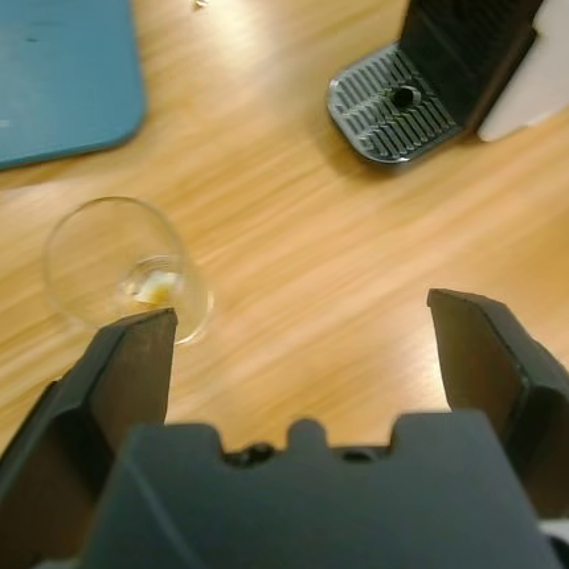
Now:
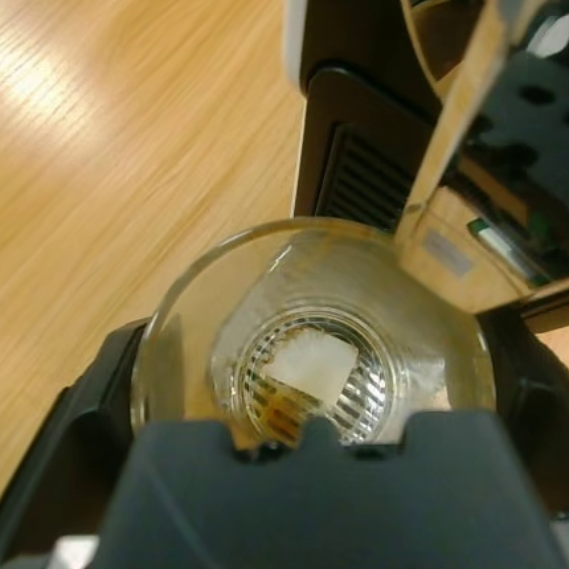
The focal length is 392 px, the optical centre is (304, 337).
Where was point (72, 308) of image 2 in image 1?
[268, 45]
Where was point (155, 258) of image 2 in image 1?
[322, 36]
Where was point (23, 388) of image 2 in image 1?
[229, 74]
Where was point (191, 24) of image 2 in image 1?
out of view
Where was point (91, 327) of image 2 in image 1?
[275, 58]
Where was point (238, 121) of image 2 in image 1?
out of view
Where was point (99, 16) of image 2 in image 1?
out of view
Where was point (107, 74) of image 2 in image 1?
out of view
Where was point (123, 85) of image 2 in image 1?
out of view
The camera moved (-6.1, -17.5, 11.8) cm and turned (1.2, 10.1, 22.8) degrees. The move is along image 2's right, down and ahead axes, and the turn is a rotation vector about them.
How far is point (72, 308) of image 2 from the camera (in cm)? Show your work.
In image 1: (268, 45)
Lens distortion: small
Without the rotation = (268, 45) rotated by (-1.2, -10.1, -22.8) degrees = (84, 93)
Disparity in y = 93 - 308 = -215 px
Pixels from centre = 93 - 337 = -244 px
Depth = (focal length · move down - pixels from centre · move ahead) / disparity = (392 · (-17.5) - (-244) · 11.8) / (-215) = (-6860 - (-2879.2)) / (-215) = -3980.8 / (-215) = 18.5 cm
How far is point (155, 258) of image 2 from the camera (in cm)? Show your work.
In image 1: (322, 36)
Lens distortion: small
Without the rotation = (322, 36) rotated by (-1.2, -10.1, -22.8) degrees = (135, 69)
Disparity in y = 69 - 258 = -189 px
Pixels from centre = 69 - 337 = -268 px
Depth = (focal length · move down - pixels from centre · move ahead) / disparity = (392 · (-17.5) - (-268) · 11.8) / (-189) = (-6860 - (-3162.4)) / (-189) = -3697.6 / (-189) = 19.6 cm
